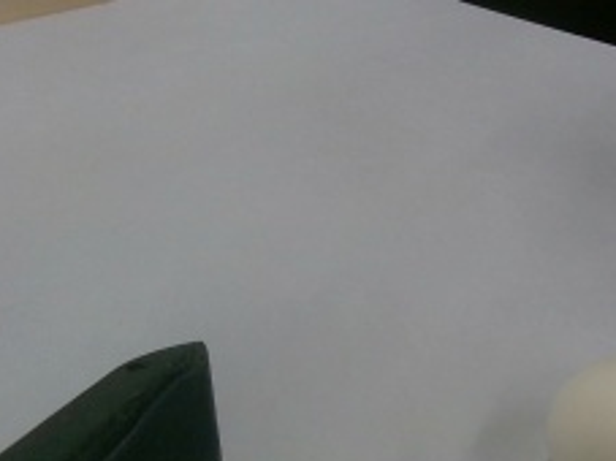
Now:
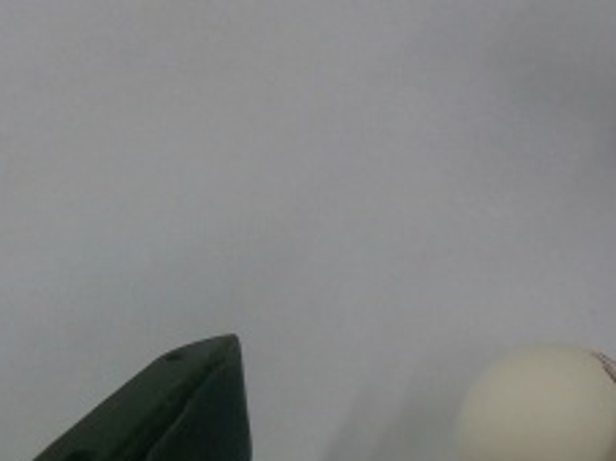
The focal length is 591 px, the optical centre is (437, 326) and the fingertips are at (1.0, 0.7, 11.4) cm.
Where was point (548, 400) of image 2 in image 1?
out of view
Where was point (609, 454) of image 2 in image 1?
out of view
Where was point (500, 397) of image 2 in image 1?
[583, 394]
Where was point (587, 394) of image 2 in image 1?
out of view
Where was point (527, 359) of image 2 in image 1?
[606, 364]
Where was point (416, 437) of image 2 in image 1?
[505, 435]
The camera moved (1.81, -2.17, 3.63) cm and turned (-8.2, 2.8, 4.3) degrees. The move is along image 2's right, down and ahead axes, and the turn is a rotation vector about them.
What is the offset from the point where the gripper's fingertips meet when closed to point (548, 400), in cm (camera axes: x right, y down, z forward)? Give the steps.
In image 1: out of view, so can't triangulate
Estimated depth ≈ 10.8 cm
Right of the camera = (x - centre x) · depth / focal length = (548 - 437) · 10.8 / 591 = 2.0 cm
Down from the camera = (y - centre y) · depth / focal length = (400 - 326) · 10.8 / 591 = 1.4 cm
Offset = (right, down, depth) - fingertips = (2.0, 1.4, 10.8) - (1.0, 0.7, 11.4) = (1.0, 0.7, -0.6) cm
Would closing now pinch that exact spot? yes
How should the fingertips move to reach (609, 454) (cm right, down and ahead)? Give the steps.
In image 1: out of view, so can't triangulate
Estimated depth ≈ 10.4 cm
Right of the camera = (x - centre x) · depth / focal length = (609 - 437) · 10.4 / 591 = 3.0 cm
Down from the camera = (y - centre y) · depth / focal length = (454 - 326) · 10.4 / 591 = 2.3 cm
Offset = (right, down, depth) - fingertips = (3.0, 2.3, 10.4) - (1.0, 0.7, 11.4) = (2.0, 1.6, -1.0) cm
Would closing now pinch that exact spot? maybe
